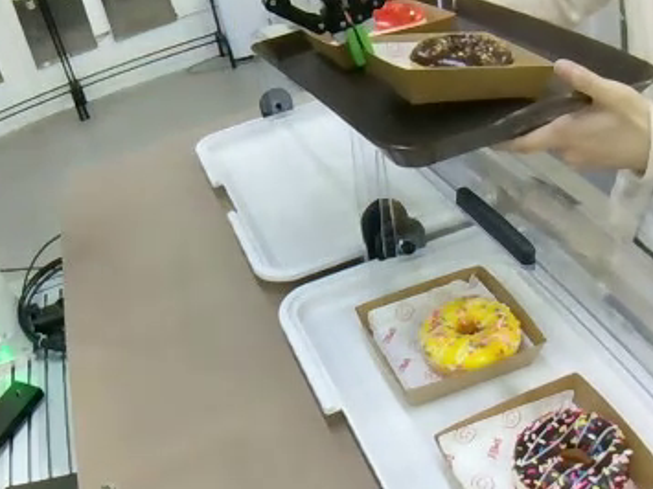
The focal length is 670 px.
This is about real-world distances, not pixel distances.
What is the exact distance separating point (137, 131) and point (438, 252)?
2.987m

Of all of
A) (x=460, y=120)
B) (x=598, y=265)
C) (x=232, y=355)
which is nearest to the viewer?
(x=598, y=265)

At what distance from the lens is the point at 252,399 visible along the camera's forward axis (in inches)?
24.60

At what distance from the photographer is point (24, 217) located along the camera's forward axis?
2.853 m

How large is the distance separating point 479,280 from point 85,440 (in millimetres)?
429

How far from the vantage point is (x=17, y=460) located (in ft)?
2.611

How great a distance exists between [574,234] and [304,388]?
300mm

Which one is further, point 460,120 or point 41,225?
point 41,225

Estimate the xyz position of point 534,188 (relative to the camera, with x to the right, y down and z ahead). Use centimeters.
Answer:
(16.6, -4.7, 51.7)

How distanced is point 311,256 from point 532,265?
0.400 m

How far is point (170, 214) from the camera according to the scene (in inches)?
37.69

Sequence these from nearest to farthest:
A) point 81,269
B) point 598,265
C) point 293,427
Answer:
point 598,265, point 293,427, point 81,269

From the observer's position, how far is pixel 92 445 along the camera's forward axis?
60.7 centimetres

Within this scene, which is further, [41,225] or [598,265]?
[41,225]

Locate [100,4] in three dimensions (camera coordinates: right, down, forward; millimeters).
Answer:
(-1342, -1497, 3739)

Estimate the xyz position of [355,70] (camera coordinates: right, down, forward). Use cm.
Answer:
(3.1, -17.6, 66.0)

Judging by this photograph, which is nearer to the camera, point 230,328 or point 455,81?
point 455,81

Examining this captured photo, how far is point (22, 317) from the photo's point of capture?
99.8cm

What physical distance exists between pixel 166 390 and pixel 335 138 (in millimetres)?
529

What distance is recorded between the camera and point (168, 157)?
1125 mm

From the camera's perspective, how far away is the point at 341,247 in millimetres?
788

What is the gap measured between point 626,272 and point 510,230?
85mm

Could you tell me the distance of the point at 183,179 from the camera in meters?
1.044
